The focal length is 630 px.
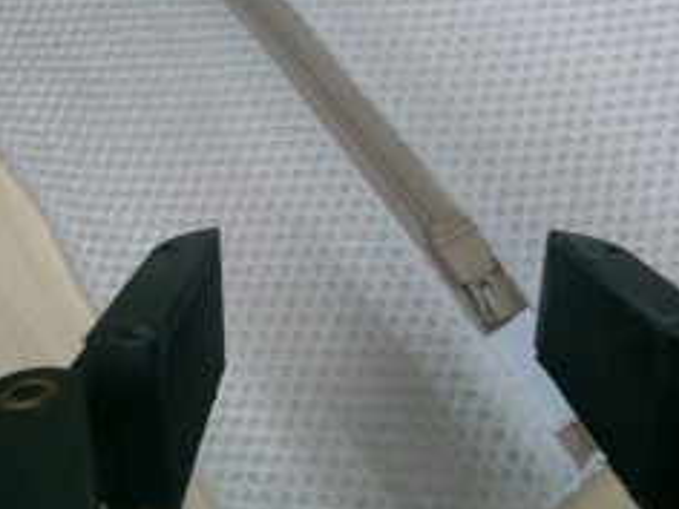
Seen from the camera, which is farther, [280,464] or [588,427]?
[280,464]

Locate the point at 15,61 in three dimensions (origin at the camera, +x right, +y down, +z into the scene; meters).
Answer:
(-0.092, -0.055, 0.173)

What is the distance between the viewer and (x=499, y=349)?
14.5 cm

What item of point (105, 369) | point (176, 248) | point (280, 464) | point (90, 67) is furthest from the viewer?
point (90, 67)

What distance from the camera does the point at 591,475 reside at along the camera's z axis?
0.138 metres

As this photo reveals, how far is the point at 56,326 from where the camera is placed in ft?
0.514

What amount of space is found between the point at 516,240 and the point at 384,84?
0.167ft

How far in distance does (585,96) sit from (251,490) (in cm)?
12.3

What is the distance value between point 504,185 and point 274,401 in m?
0.075

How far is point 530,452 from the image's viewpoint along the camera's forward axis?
0.459 feet

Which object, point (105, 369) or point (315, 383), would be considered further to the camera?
point (315, 383)

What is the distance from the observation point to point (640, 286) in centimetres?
7.8

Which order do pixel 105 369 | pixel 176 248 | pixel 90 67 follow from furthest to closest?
pixel 90 67
pixel 176 248
pixel 105 369

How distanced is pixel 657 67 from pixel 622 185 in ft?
0.101

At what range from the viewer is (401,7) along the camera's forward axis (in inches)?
6.38

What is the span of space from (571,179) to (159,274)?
10.5cm

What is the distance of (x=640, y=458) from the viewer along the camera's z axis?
0.074m

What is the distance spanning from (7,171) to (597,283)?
0.152 meters

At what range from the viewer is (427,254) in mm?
150

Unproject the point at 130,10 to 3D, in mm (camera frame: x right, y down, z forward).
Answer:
(-58, -69, 172)

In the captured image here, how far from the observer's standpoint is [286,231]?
154mm

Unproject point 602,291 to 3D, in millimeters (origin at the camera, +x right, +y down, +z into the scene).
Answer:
(34, 5, 81)

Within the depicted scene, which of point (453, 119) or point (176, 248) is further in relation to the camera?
point (453, 119)
